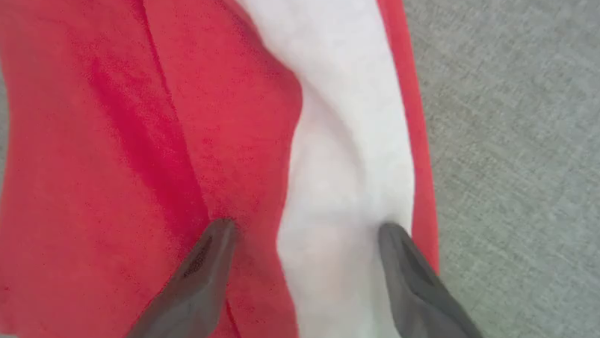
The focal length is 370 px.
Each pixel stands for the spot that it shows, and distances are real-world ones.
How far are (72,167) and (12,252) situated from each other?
3.3cm

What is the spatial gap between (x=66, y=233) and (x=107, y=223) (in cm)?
1.3

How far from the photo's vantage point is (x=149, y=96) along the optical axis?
0.10 m

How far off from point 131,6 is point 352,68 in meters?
0.06

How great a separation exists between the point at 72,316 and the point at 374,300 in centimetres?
9.0

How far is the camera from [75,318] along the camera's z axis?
0.347ft

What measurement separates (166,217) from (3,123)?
58mm

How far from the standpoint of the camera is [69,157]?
0.10 m

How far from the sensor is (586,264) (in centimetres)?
9.9

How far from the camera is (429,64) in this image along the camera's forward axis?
10.1 cm

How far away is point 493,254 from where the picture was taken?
10.0cm

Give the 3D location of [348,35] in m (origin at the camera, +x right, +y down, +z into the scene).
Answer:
(0.012, -0.032, 0.090)

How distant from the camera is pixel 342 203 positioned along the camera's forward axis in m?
0.10

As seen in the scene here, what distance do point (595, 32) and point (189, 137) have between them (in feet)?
0.37

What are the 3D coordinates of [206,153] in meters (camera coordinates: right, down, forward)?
(-0.025, -0.004, 0.099)

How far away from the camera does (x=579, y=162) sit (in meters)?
0.10

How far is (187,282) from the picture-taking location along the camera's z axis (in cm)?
7.8

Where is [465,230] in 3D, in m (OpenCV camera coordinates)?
(0.045, 0.017, 0.100)
